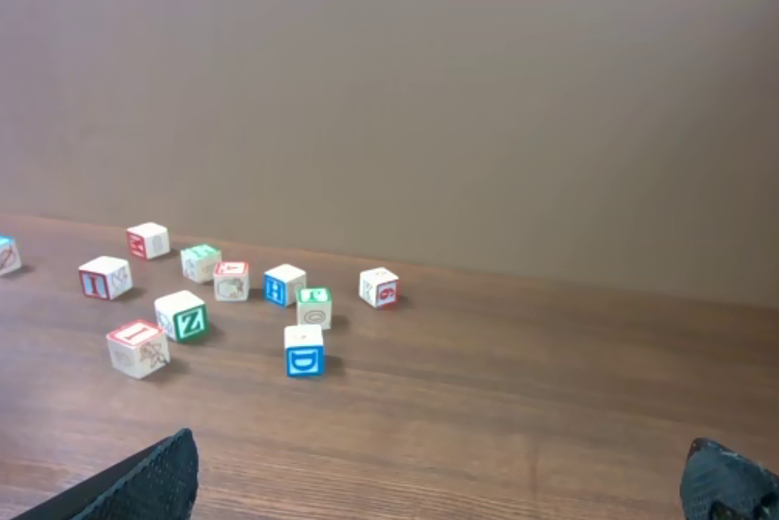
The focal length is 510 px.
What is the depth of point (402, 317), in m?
0.50
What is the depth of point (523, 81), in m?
0.53
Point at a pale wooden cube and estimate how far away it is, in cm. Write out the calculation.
Position in the image: (106, 272)
Endpoints: (103, 256), (108, 298)
Apparent size = sqrt((108 - 103)^2 + (298 - 256)^2) = 42 px
Real size ≈ 4.2 cm
Distance = focal length * real size / apparent size = 510 * 4.2 / 42 = 51.0 cm
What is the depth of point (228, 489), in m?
0.30
